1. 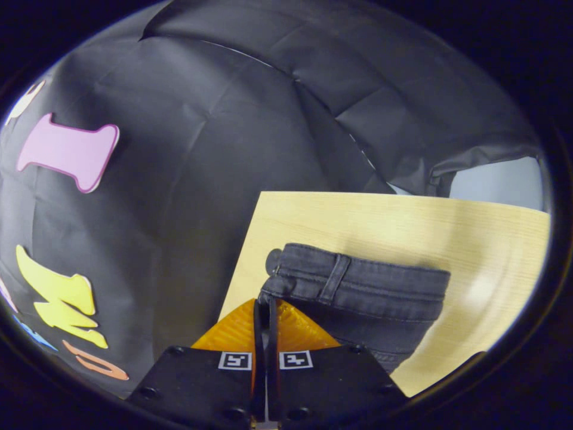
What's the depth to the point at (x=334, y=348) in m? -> 0.06
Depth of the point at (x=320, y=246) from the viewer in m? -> 0.27
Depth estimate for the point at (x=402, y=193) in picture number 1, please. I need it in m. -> 0.85
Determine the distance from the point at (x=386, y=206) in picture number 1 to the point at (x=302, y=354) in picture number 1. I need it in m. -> 0.20
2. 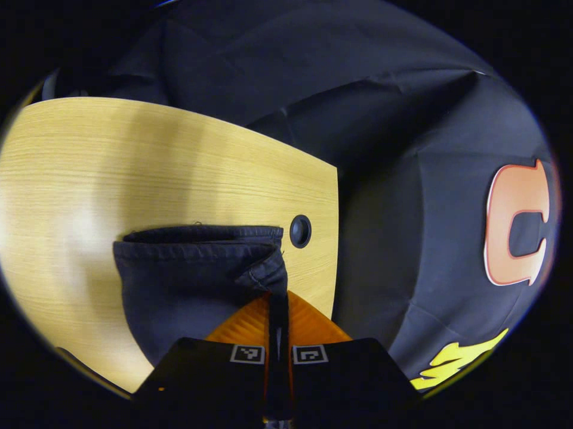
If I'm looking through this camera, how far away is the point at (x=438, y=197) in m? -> 0.27
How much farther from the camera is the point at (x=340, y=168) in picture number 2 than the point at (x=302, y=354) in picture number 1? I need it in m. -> 0.35
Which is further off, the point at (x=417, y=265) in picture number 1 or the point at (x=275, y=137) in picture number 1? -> point at (x=275, y=137) in picture number 1
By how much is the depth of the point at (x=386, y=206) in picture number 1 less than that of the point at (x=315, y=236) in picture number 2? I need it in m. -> 0.12
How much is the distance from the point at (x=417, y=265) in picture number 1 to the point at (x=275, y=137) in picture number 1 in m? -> 0.46
